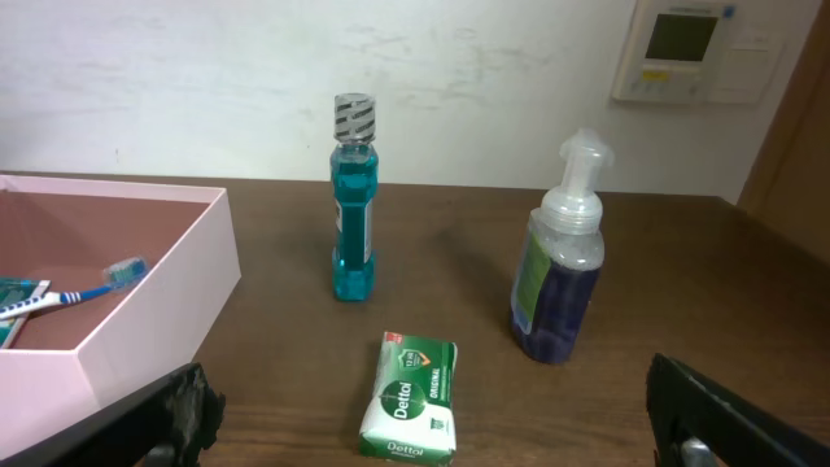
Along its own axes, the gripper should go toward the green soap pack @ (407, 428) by 3 millimetres left and 133 millimetres down.
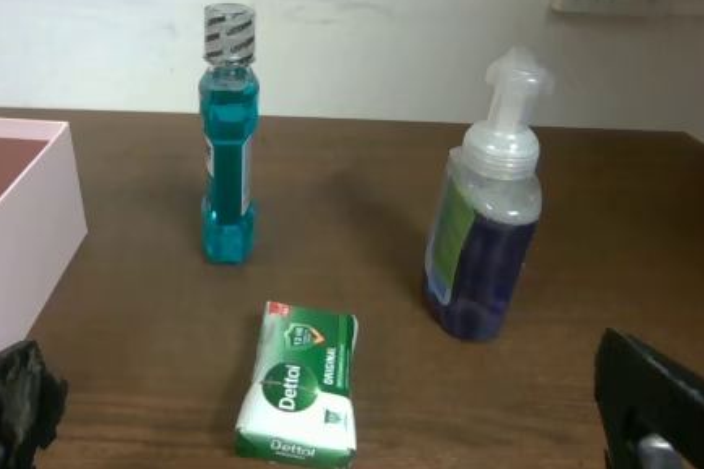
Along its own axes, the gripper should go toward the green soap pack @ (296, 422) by 3 millimetres left and 133 millimetres down.
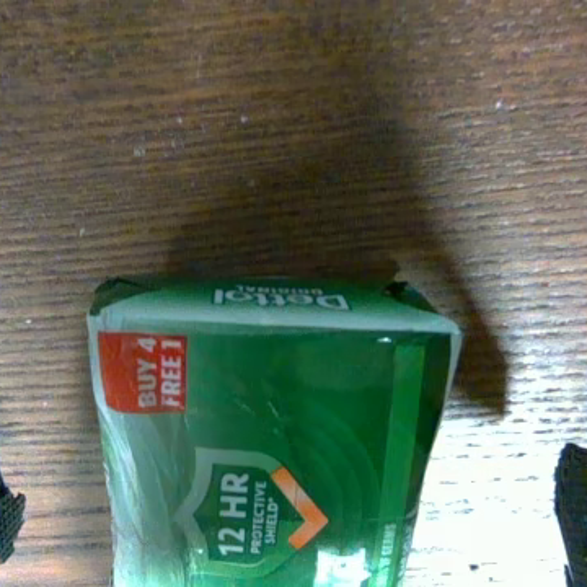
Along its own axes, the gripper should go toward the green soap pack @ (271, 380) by 2 millimetres right and 28 millimetres up.
